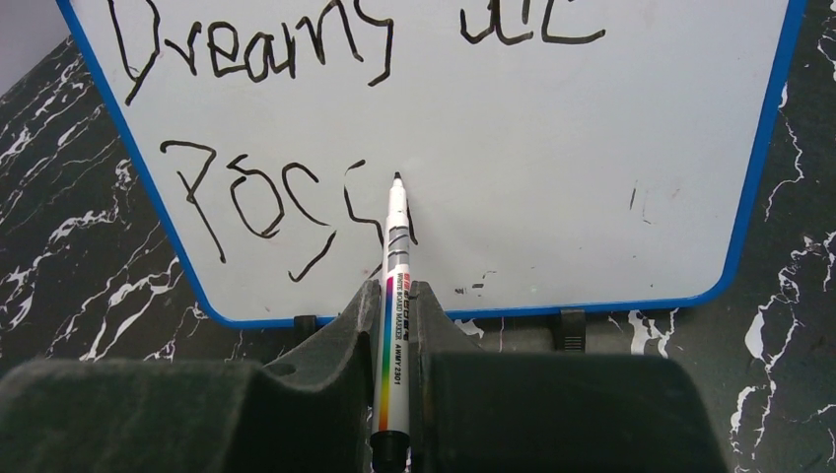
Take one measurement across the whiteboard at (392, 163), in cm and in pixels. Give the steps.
Physical size ≈ 29.9 cm
Opposite edges: (135, 163), (762, 163)
Apparent size = 762 − 135 = 627 px
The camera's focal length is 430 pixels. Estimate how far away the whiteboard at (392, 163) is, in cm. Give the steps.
Depth = focal length × physical size / apparent size = 430 × 29.9 / 627 = 20.5 cm
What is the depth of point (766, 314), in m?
0.235
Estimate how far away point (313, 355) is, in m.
0.082
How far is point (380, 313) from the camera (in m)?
0.135
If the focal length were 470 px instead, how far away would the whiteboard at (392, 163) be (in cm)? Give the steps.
Depth = focal length × physical size / apparent size = 470 × 29.9 / 627 = 22.4 cm
